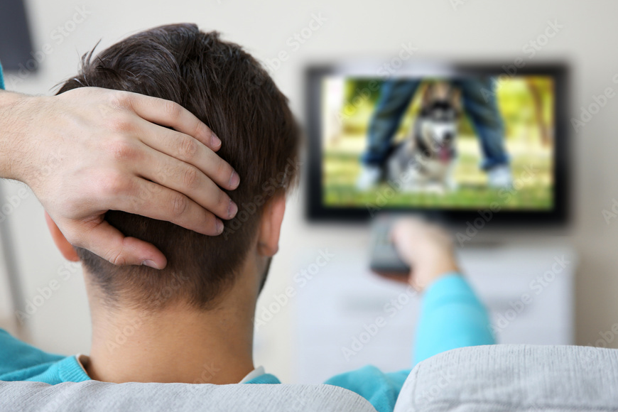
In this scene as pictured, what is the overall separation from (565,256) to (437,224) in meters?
0.57

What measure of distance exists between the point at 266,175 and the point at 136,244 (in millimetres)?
182

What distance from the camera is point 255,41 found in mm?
2566

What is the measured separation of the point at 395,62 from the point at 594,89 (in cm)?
97

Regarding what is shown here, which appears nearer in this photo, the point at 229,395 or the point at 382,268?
the point at 229,395

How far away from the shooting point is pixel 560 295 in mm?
2131

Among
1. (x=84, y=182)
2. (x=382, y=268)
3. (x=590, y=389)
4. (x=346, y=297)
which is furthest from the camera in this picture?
(x=346, y=297)

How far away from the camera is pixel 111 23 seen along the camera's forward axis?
2.58 metres

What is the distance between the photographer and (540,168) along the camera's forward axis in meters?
2.35

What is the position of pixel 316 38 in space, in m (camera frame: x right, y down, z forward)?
(0.04, -0.84, 2.51)

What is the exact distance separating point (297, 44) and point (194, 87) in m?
2.04

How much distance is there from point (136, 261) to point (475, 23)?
2.32 metres

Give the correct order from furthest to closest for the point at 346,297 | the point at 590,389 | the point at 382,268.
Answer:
the point at 346,297
the point at 382,268
the point at 590,389

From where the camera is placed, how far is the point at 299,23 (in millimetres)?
2527

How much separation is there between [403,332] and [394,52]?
1.33 meters

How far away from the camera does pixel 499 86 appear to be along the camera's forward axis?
234 centimetres

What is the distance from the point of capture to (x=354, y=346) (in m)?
2.24

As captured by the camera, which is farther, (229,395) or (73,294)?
(73,294)

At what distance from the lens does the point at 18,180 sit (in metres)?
0.54

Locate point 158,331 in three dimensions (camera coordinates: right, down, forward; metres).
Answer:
(-0.17, 0.14, 0.59)

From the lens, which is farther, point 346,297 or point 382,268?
point 346,297

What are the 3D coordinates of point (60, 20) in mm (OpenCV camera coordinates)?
(-1259, -944, 2605)

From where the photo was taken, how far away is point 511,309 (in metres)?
2.16
